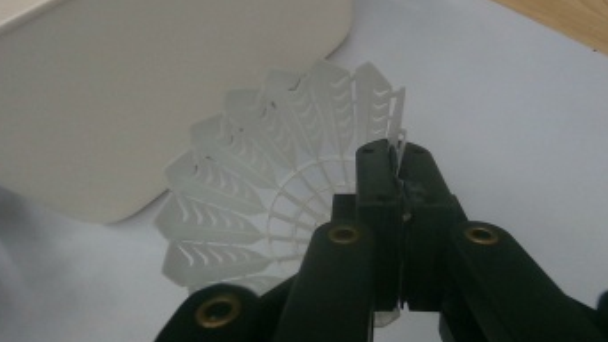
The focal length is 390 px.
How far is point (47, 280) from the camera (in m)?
0.23
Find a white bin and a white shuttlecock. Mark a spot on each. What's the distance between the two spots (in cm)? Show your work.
White bin: at (114, 47), depth ≈ 16.1 cm
White shuttlecock: at (264, 170), depth ≈ 17.4 cm
Offset across the image ≈ 8.0 cm
Depth offset = 17.4 − 16.1 = 1.3 cm
Straight-line distance = √(offset across the image² + depth offset²) = √(8.0² + 1.3²) = 8.1 cm
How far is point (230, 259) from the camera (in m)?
0.15
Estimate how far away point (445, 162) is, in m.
0.26
